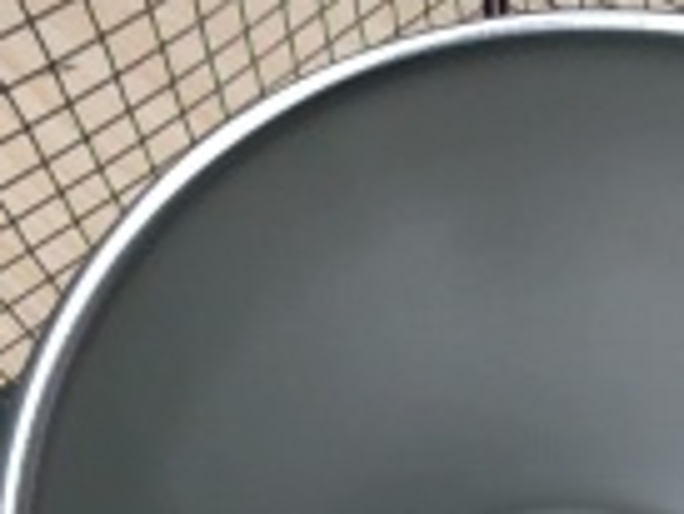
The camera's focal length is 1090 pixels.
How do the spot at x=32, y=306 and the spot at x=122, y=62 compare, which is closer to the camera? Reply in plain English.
That's the spot at x=32, y=306.

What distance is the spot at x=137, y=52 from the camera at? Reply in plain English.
18.0 in, roughly.

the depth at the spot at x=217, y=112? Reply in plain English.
That's 16.8 in.

